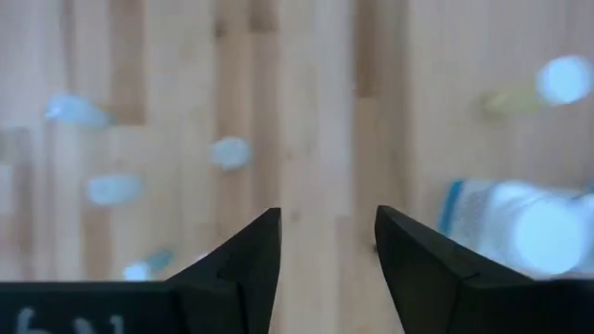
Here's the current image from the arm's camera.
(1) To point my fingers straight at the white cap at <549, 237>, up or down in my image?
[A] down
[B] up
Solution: A
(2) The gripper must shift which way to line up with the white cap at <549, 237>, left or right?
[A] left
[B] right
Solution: B
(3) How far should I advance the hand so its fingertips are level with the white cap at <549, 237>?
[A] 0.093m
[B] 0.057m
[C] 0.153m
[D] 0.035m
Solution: D
